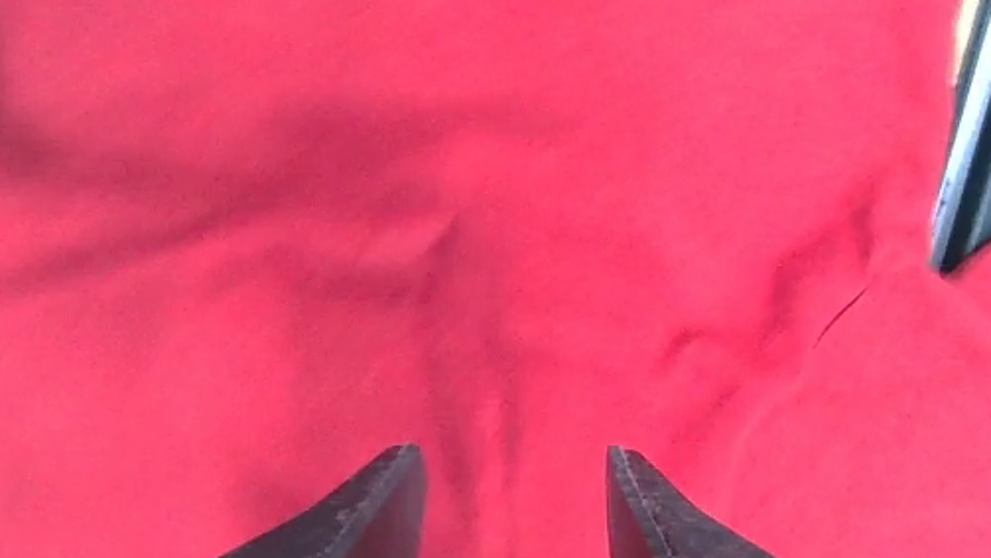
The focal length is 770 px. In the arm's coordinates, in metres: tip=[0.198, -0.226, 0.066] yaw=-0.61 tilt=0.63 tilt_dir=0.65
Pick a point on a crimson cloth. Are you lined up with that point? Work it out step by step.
Crimson cloth: at (294, 184)
Where the gripper would land if lowered straight down: (473, 377)
Error right in the picture ≈ -0.041 m
Error up in the picture ≈ 0.051 m
Picture right, in the arm's axes = (cos(yaw), sin(yaw)) = (cos(-0.61), sin(-0.61)) = (0.820, -0.573)
Picture up, in the arm's axes = (-sin(yaw), cos(yaw)) = (0.573, 0.820)
Move = error right · picture right + error up · picture up = -0.041 · (0.820, -0.573) + 0.051 · (0.573, 0.820) = (-0.004, 0.065) m
Target = tip + move = (0.198, -0.226) + (-0.004, 0.065) = (0.194, -0.161) m
Distance to move = √((-0.004)² + 0.065²) = 0.065 m
Lined up (within 0.02 m)? 0.065 ≥ 0.02, so no
